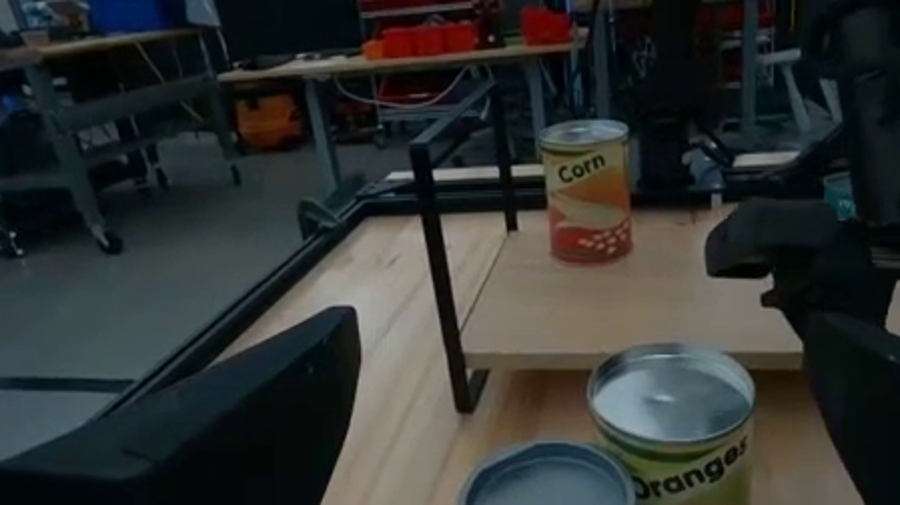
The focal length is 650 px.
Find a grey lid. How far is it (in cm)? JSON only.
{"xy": [670, 389], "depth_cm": 27.0}
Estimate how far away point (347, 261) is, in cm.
68.1
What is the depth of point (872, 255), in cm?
24.3
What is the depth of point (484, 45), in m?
3.184
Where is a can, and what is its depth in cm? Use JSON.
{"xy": [546, 497], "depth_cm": 24.4}
